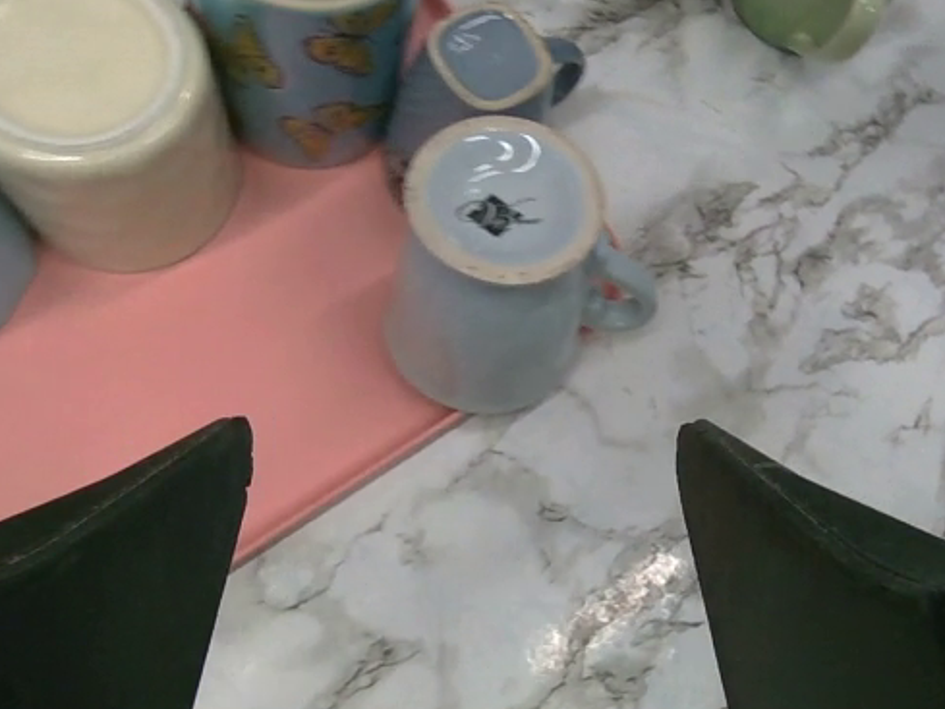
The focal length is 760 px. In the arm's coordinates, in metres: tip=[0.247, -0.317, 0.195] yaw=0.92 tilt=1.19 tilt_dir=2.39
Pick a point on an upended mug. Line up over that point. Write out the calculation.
Upended mug: pixel (482, 64)
Going straight down, the gripper lands at: (383, 516)
Offset right in the picture ≈ 0.021 m
Offset up in the picture ≈ 0.152 m
Picture right, in the arm's axes = (cos(yaw), sin(yaw)) = (cos(0.92), sin(0.92)) = (0.606, 0.796)
Picture up, in the arm's axes = (-sin(yaw), cos(yaw)) = (-0.796, 0.606)
Move = offset right * picture right + offset up * picture up = 0.021 * (0.606, 0.796) + 0.152 * (-0.796, 0.606) = (-0.108, 0.109) m
New position = tip + move = (0.247, -0.317) + (-0.108, 0.109) = (0.139, -0.208) m
Distance to move = sqrt((-0.108)^2 + 0.109^2) = 0.153 m
Lined up already (within 0.02 m)? 0.153 >= 0.02, so no
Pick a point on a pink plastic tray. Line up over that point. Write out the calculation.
Pink plastic tray: pixel (109, 366)
Going straight down, the gripper lands at: (383, 516)
Offset right in the picture ≈ -0.113 m
Offset up in the picture ≈ 0.057 m
Picture right, in the arm's axes = (cos(yaw), sin(yaw)) = (cos(0.92), sin(0.92)) = (0.606, 0.796)
Picture up, in the arm's axes = (-sin(yaw), cos(yaw)) = (-0.796, 0.606)
Move = offset right * picture right + offset up * picture up = -0.113 * (0.606, 0.796) + 0.057 * (-0.796, 0.606) = (-0.114, -0.055) m
New position = tip + move = (0.247, -0.317) + (-0.114, -0.055) = (0.133, -0.372) m
Distance to move = sqrt((-0.114)^2 + (-0.055)^2) = 0.127 m
Lined up already (within 0.02 m)? 0.127 >= 0.02, so no
